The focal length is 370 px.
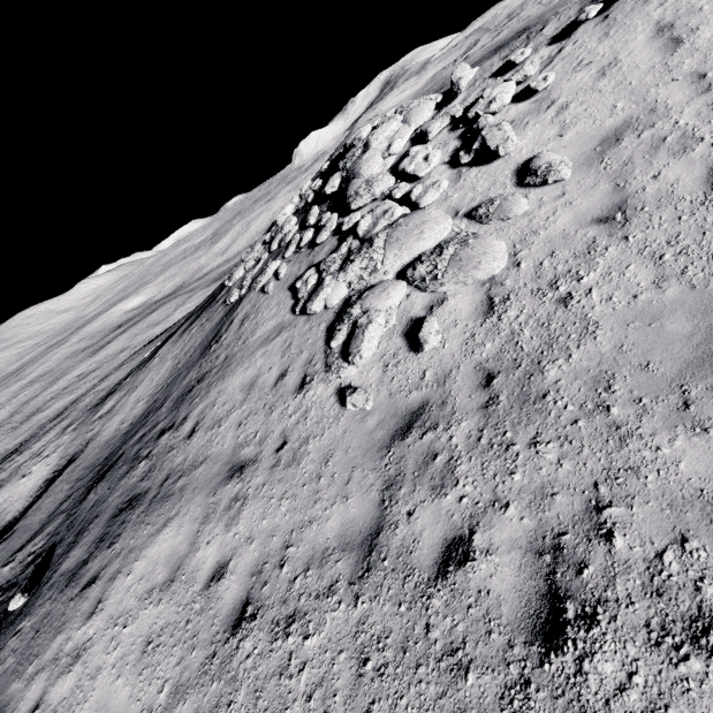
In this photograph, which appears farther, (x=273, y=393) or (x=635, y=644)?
(x=273, y=393)

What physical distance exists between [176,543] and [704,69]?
12.3 metres

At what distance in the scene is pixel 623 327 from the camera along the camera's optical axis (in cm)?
451

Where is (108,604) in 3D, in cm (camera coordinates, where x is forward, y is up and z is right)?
(701, -470, -471)

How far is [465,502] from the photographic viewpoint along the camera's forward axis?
4352 mm

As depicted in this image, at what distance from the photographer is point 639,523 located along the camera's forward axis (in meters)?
3.29

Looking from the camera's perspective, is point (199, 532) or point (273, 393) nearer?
point (199, 532)

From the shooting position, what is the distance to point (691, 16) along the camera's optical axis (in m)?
6.74

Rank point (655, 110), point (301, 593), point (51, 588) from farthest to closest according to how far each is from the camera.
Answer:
point (51, 588)
point (655, 110)
point (301, 593)

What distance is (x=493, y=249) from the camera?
249 inches

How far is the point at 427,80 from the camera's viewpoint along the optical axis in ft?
75.1

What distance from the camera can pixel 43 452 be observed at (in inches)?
913

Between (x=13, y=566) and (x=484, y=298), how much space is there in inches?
660

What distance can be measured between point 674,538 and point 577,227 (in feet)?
14.8

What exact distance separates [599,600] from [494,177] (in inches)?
292

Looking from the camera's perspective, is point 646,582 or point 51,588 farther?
point 51,588

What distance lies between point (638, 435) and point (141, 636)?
7.77 m

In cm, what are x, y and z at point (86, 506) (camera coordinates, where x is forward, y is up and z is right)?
(1173, -476, -861)

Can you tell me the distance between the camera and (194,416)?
10.6 m

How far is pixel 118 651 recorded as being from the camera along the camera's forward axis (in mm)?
6122

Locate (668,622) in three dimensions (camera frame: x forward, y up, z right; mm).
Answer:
(2832, -2004, 2355)

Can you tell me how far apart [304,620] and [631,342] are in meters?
5.18

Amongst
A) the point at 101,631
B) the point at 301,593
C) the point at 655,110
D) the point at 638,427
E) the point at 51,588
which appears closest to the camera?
the point at 638,427
